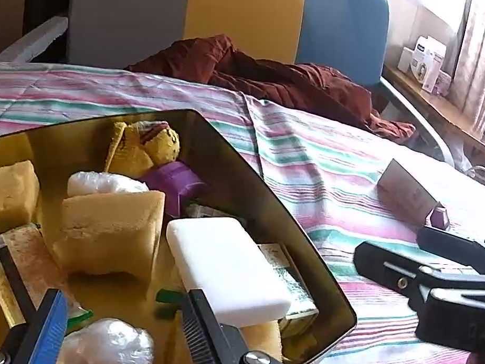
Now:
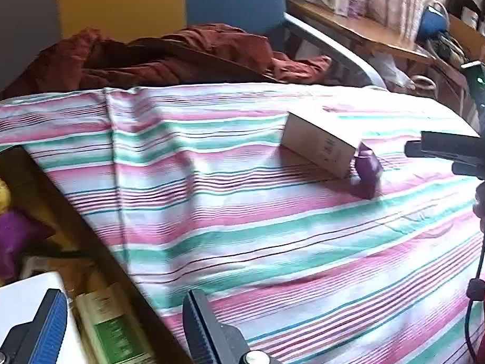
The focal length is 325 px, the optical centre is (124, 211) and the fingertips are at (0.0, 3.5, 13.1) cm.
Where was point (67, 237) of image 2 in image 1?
[230, 197]
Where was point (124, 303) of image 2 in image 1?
[289, 258]
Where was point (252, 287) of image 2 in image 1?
[361, 279]
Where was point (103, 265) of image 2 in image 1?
[260, 227]
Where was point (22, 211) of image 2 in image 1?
[187, 166]
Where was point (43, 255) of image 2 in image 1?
[206, 206]
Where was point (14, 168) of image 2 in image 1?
[184, 128]
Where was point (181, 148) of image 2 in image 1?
[310, 161]
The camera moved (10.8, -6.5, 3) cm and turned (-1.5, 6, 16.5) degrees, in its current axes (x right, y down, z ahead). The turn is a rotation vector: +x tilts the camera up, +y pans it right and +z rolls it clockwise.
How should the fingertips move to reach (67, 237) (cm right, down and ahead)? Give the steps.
Same point in image 1: (230, 197)
Lens distortion: small
Corrected for the turn = (230, 197) rotated by (1.5, -6, -16.5) degrees = (185, 165)
Disparity in x = 185 - 67 = 118 px
Pixels from centre = 185 - 124 = 61 px
Depth = (focal length * move right - pixels from centre * move ahead) / disparity = (325 * 10.8 - 61 * 3) / 118 = (3510 - 183) / 118 = 3327 / 118 = 28.2 cm
Right of the camera = (x - centre x) * depth / focal length = (67 - 124) * 28.2 / 325 = -4.9 cm
Down from the camera = (y - centre y) * depth / focal length = (237 - 211) * 28.2 / 325 = 2.3 cm
Offset = (right, down, depth) - fingertips = (-4.9, 2.3, 28.2) - (0.0, 3.5, 13.1) = (-4.9, -1.2, 15.1) cm
If I closed now, would that point be between the fingertips? no
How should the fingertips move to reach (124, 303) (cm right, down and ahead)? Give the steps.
Same point in image 1: (289, 258)
Lens distortion: too large to triangulate
Depth by eye: about 20.9 cm
Right of the camera: about 0.0 cm
Down from the camera: about 6.1 cm
Offset = (right, down, depth) - fingertips = (0.0, 6.1, 20.9) - (0.0, 3.5, 13.1) = (0.0, 2.6, 7.8) cm
If I closed now, would that point be between the fingertips? no
